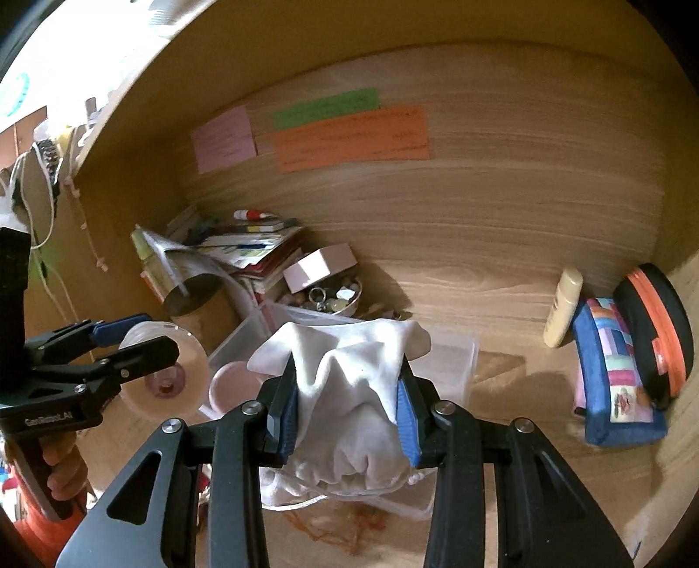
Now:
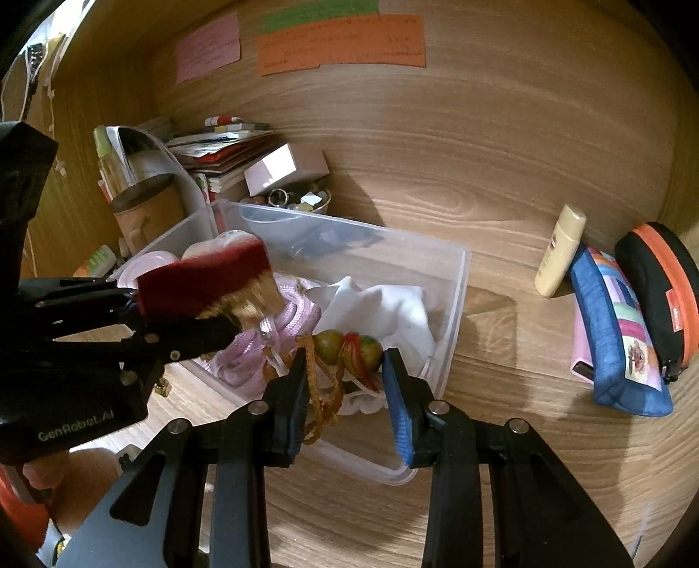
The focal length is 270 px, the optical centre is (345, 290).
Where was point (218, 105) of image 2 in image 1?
[244, 198]
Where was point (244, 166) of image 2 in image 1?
[282, 265]
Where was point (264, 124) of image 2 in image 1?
[292, 219]
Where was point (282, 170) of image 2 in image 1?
[317, 272]
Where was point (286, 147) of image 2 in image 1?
[318, 252]
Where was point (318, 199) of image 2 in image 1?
[351, 293]
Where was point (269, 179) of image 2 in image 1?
[307, 280]
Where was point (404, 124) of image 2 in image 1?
[418, 216]
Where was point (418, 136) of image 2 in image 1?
[431, 225]
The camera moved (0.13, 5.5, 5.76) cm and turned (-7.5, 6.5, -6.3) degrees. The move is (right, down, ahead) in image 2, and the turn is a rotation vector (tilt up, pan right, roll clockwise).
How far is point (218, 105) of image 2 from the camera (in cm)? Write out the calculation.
Match in image 1: (244, 198)
Lens distortion: too large to triangulate
Estimated depth ≈ 29.4 cm
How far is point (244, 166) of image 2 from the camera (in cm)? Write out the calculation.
Match in image 1: (282, 265)
Lens distortion: too large to triangulate
Estimated depth ≈ 27.6 cm
